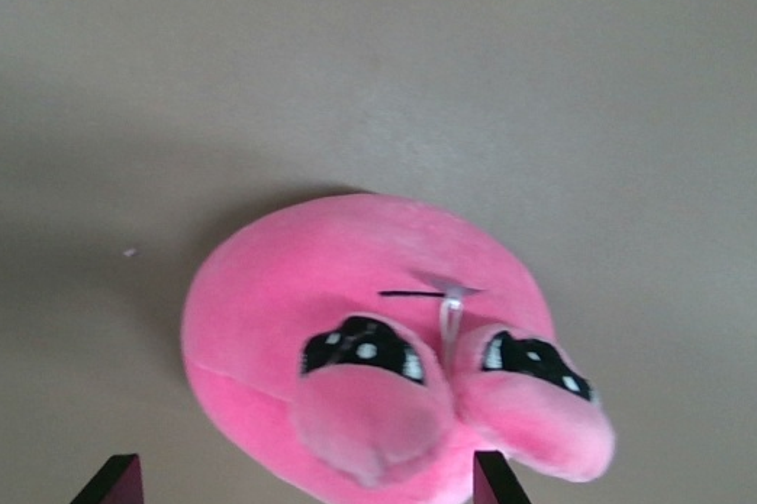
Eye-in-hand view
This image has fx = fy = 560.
Question: In this wrist-cam shot, is the toy right of the fingers? Answer in JSON.
Answer: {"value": true}

Question: In the approach direction, what's the distance between the fingertips and the toy in m? Answer in JSON.
Answer: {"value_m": 0.040}

Question: From the hand camera, give the toy's vertical offset from the gripper centerline. Report lengths in m. Answer in JSON. Positive means down.
Answer: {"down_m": -0.025}

